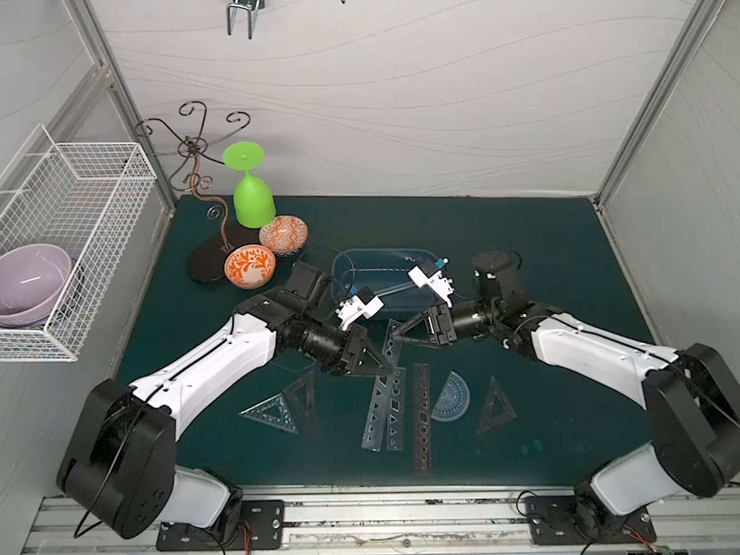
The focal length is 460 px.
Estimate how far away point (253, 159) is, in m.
0.845
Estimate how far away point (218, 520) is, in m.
0.642
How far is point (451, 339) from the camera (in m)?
0.705
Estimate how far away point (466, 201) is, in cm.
126.5
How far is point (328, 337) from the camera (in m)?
0.701
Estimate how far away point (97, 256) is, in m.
0.649
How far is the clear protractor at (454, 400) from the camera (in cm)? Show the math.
Edge pixels: (443, 420), (464, 379)
Real size ~ 8.9 cm
Size in the image = sqrt((464 - 443)**2 + (420 - 379)**2) = 46 px
Distance = focal length * real size / size in the image = 460 * 8.9 / 46 = 89.0 cm
